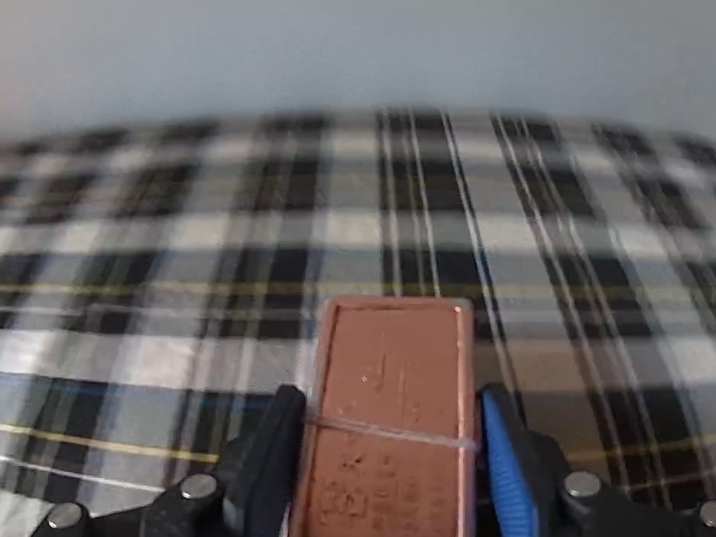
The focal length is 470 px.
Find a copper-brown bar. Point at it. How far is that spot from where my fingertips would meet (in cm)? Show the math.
Where the fingertips would meet: at (388, 401), depth ≈ 13.1 cm
Copper-brown bar: at (384, 496), depth ≈ 9.5 cm
Forward = object depth − fingertip depth = 9.5 − 13.1 = -3.6 cm
Right of the fingertips ≈ -0.1 cm
Down from the fingertips ≈ 1.3 cm
Distance = √(forward² + right² + down²) = √((-3.6)² + (-0.1)² + 1.3²) = 3.8 cm
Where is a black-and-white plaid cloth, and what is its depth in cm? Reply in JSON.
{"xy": [91, 306], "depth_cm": 16.5}
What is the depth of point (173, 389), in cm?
14.2
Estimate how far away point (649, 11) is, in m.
0.23
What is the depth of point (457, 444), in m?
0.10
